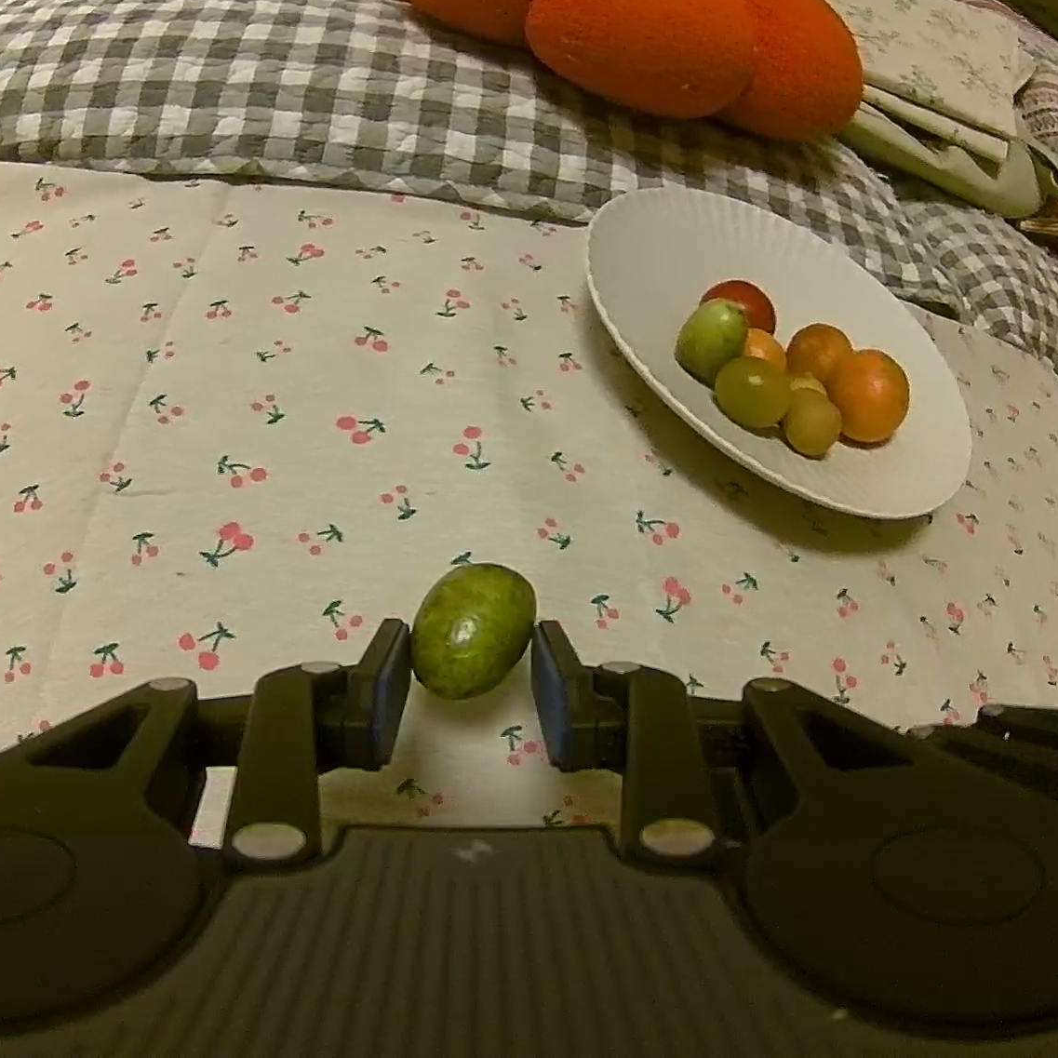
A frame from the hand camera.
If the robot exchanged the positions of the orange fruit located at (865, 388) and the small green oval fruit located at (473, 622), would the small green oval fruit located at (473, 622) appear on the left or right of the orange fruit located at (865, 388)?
right
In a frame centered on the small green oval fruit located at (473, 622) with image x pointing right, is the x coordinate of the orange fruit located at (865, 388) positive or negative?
positive
